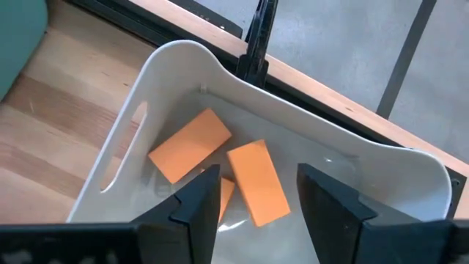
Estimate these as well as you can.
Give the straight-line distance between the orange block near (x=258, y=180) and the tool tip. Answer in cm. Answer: 7.5
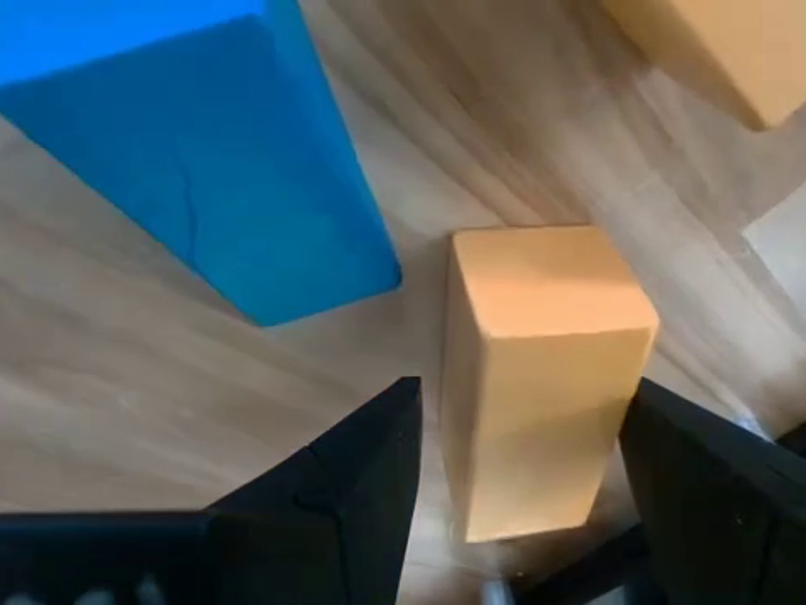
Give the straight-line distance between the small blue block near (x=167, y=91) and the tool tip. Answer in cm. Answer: 7.9
